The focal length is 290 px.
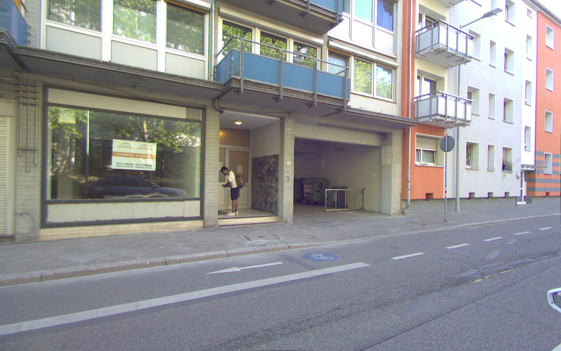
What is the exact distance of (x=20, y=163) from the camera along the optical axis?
614cm

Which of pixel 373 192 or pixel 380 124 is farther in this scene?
pixel 373 192

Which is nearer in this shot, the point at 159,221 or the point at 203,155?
the point at 159,221

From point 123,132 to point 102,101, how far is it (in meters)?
7.31

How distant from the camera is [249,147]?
11.5m

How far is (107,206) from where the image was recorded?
280 inches

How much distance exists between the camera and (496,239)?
7713 millimetres

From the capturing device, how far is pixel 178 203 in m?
7.87

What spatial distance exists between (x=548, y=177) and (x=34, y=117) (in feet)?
91.1

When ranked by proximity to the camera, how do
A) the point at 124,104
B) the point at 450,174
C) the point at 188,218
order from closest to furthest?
the point at 124,104, the point at 188,218, the point at 450,174

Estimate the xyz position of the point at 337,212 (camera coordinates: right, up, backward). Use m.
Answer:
(2.18, -1.35, -11.49)

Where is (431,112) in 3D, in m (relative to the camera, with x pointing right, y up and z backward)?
(6.09, 2.57, -11.77)

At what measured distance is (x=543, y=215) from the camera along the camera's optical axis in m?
13.2

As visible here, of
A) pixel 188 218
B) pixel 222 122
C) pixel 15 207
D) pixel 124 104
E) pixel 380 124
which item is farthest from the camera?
pixel 380 124

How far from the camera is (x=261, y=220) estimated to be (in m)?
9.02

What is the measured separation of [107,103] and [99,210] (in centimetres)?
250

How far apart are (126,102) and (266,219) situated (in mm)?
5130

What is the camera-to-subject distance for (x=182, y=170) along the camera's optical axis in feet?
32.9

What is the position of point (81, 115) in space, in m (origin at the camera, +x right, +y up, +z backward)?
(-5.40, 1.61, -7.74)

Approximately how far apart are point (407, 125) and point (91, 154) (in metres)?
18.7

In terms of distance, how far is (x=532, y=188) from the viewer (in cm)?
1883

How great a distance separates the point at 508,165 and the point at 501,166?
1.06 meters

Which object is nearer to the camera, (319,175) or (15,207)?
(15,207)
